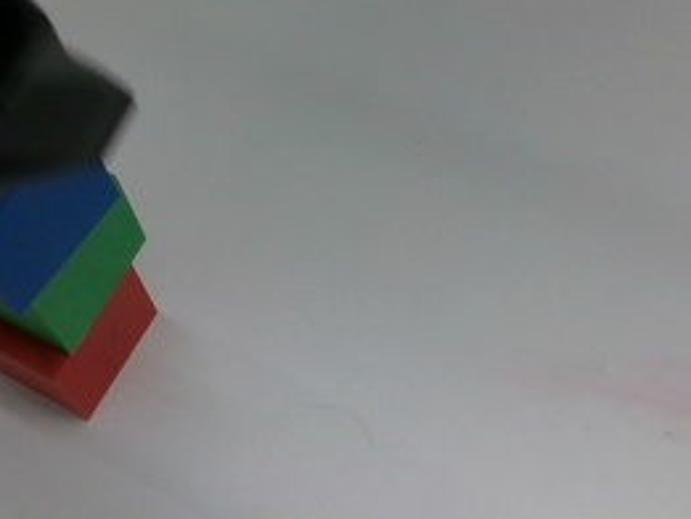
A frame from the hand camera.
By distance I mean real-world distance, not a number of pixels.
Question: I'd like to know the distance between the point at x=319, y=43 and the point at x=528, y=59. Reply in plain English.
Answer: Roughly 9.2 cm.

Question: I'd like to know the distance between the point at x=610, y=321 and the point at x=557, y=337. Reply in plain English.
Answer: Roughly 2.1 cm.

Question: I'd like to know the distance between the point at x=72, y=14 and the point at x=578, y=189. Reply in plain English.
Answer: Roughly 23.8 cm.

Question: The point at x=319, y=43 closer than 100 cm to the lens?
Answer: yes

Question: Estimate depth: the point at x=72, y=14. Reply in plain English.
Answer: It's roughly 53.6 cm from the lens.

Question: What's the distance to the point at x=557, y=337 from the camera position? Reply in plain English.
Answer: That's 46.7 cm.

Question: In this image, is the point at x=30, y=229 over 60 cm away from the camera?
Answer: no

Question: Distance of the point at x=610, y=321 from the lens? Reply in plain English.
Answer: 46.9 cm, roughly.

